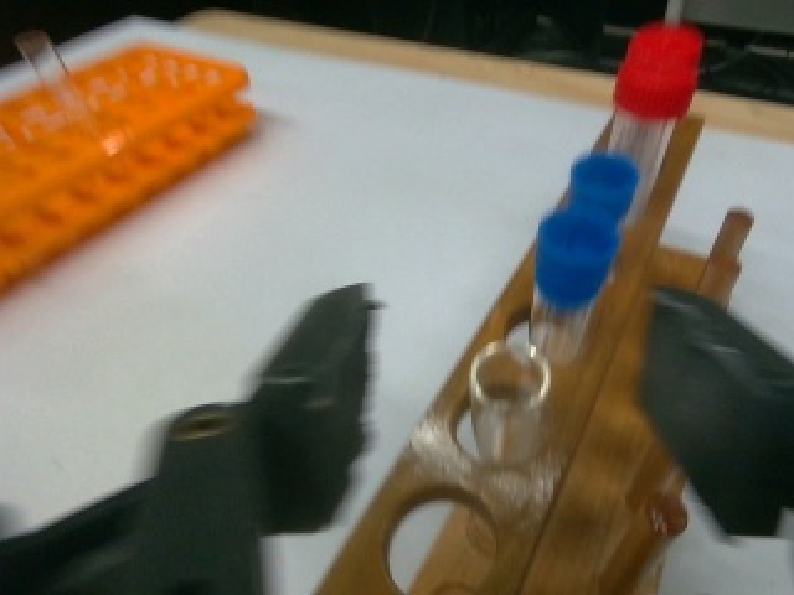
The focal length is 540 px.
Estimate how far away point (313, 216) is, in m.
0.33
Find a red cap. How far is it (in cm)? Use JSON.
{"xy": [656, 83], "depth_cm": 13.9}
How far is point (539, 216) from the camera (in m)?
0.31
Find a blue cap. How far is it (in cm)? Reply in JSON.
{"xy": [576, 229], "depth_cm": 11.1}
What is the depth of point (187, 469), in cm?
5.7
